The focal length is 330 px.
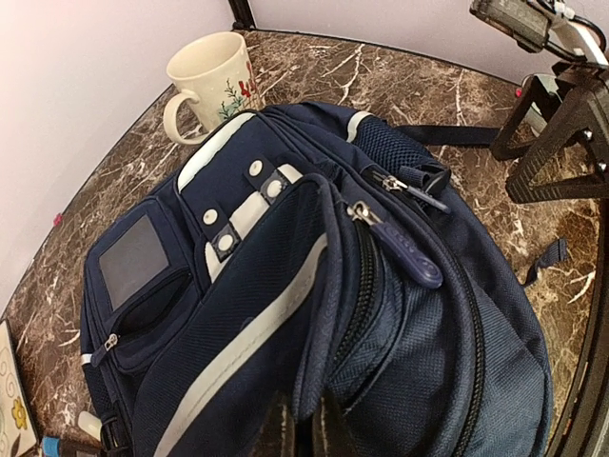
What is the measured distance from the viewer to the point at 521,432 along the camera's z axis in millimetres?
96

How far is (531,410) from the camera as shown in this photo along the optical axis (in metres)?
0.100

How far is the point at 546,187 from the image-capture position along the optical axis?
15.5 cm

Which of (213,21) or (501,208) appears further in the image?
(213,21)

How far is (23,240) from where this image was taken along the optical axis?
16.17 inches

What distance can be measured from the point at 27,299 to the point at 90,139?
0.936 feet

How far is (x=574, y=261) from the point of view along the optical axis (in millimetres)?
262

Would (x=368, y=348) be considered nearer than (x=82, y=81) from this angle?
Yes

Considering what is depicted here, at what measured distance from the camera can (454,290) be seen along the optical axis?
120mm

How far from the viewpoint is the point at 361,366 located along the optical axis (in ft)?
0.339

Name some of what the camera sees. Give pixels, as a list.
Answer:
- student bag (248, 315)

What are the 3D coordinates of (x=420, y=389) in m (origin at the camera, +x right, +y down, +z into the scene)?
(0.043, 0.056, 0.099)

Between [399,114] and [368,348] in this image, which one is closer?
[368,348]

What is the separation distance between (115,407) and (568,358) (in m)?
0.456

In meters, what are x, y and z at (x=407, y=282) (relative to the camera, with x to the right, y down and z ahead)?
(0.045, 0.021, 0.125)

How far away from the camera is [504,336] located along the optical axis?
115 millimetres

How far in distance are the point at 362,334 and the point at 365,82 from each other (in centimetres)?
42.5

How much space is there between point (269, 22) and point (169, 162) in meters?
0.439
